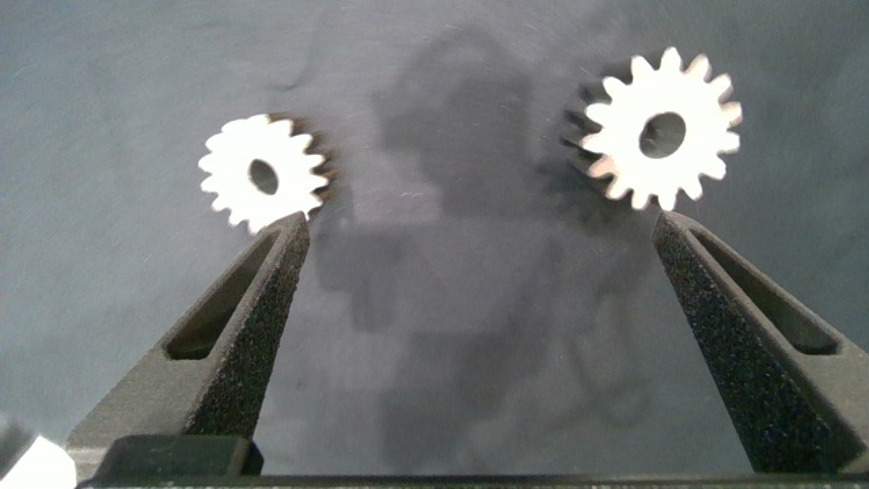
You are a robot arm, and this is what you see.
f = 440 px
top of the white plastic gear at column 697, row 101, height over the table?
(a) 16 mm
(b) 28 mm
b

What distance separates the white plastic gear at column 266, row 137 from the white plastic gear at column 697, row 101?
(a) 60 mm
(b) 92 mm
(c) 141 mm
c

